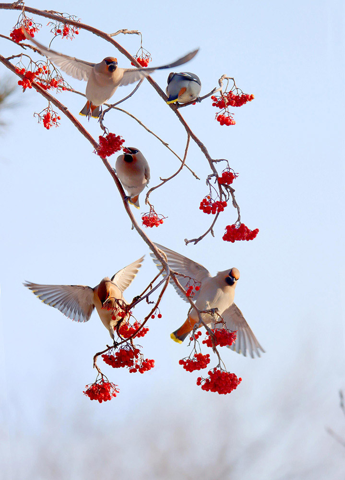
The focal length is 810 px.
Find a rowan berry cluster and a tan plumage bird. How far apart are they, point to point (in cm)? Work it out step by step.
Rowan berry cluster: pixel (41, 77), depth ≈ 151.6 cm
Tan plumage bird: pixel (101, 75), depth ≈ 140.5 cm
Gap in the image plane ≈ 12.3 cm
Depth gap = 151.6 - 140.5 = 11.1 cm
Distance = √(gap in the image plane² + depth gap²) = √(12.3² + 11.1²) = 16.6 cm
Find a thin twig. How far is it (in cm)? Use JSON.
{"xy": [172, 175], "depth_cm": 129.6}
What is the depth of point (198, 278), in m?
1.598
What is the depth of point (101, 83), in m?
1.413
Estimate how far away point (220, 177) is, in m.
1.296
